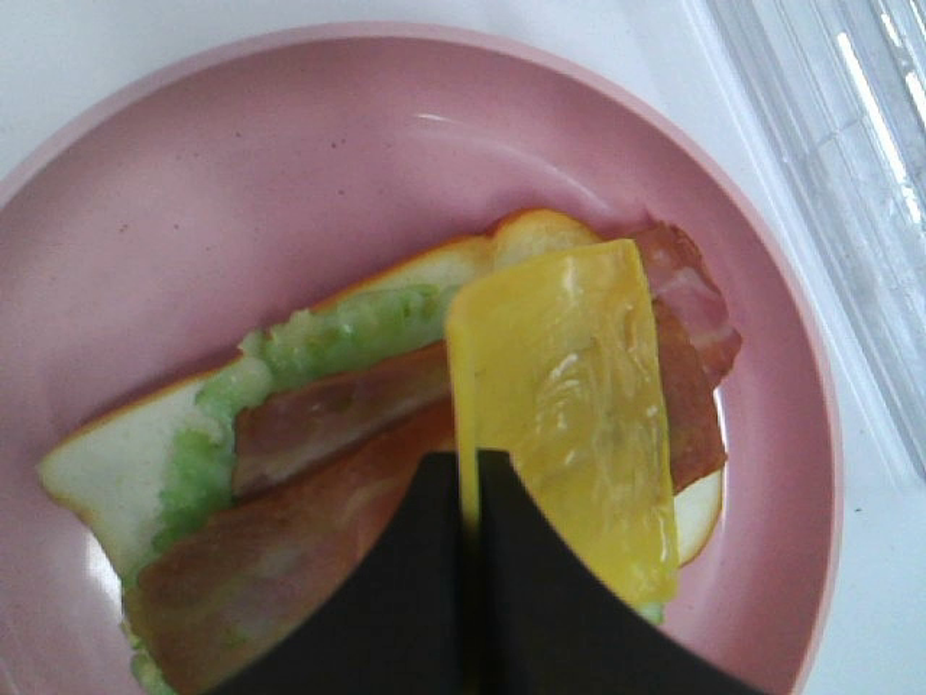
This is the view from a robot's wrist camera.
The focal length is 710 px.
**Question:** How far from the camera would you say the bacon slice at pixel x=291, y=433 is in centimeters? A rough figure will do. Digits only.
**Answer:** 14

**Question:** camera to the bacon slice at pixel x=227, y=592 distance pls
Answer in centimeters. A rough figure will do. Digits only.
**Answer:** 14

